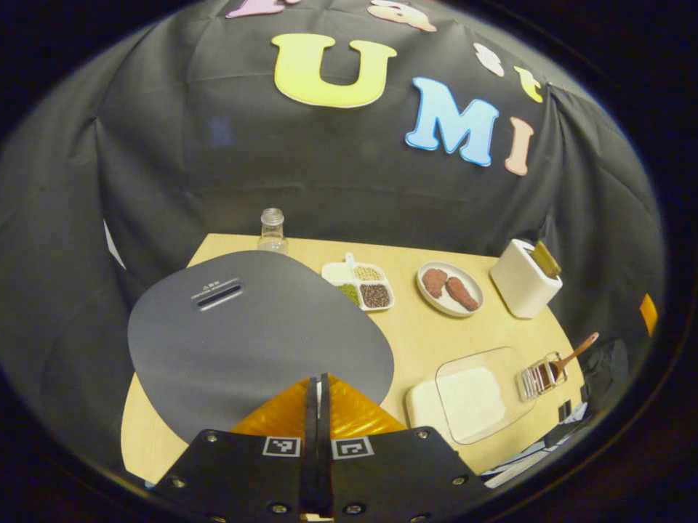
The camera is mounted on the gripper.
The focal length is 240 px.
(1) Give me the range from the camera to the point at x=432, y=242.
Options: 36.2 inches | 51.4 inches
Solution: 36.2 inches
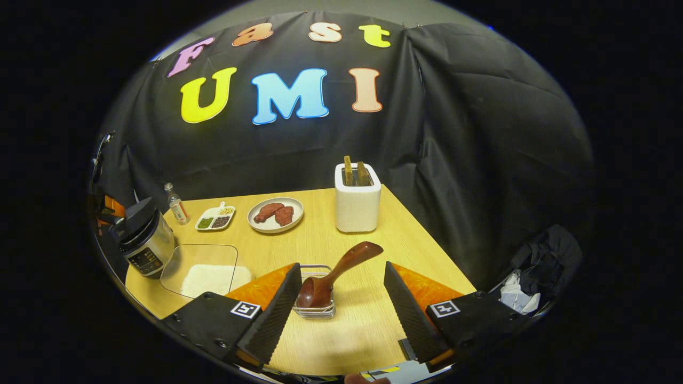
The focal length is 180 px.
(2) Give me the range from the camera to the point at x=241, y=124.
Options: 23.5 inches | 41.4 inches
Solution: 23.5 inches
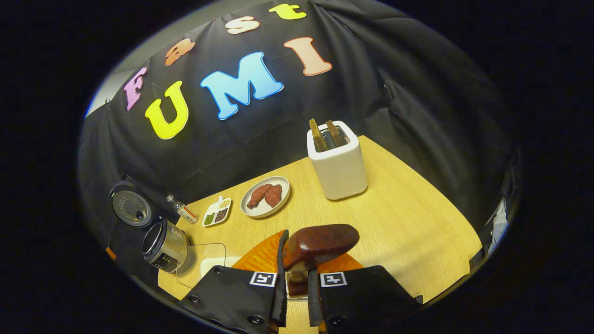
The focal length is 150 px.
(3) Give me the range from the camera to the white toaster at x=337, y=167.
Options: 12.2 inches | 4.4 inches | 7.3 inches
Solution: 12.2 inches
